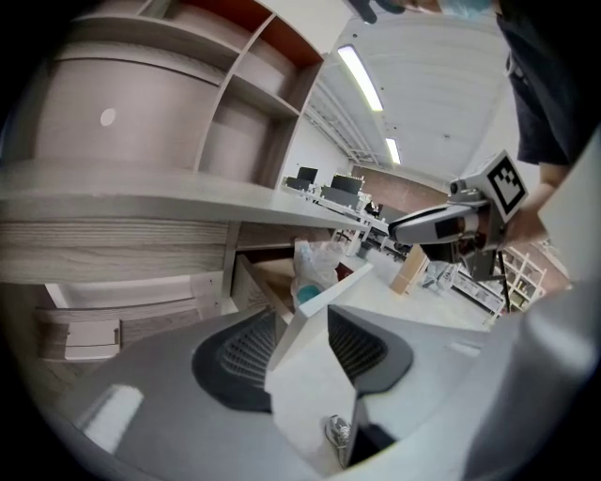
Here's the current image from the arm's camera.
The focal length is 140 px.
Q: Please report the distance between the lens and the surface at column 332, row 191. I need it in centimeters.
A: Roughly 248.5 centimetres.
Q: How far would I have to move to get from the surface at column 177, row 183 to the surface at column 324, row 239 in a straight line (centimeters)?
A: Roughly 24.1 centimetres.
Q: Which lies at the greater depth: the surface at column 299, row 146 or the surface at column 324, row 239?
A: The surface at column 299, row 146.
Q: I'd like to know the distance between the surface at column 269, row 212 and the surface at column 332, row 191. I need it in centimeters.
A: Roughly 259.0 centimetres.
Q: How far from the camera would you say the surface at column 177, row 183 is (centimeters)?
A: Roughly 9.2 centimetres.
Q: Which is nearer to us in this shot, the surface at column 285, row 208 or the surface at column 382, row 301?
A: The surface at column 285, row 208.
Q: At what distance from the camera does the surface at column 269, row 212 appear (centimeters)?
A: Roughly 10.8 centimetres.
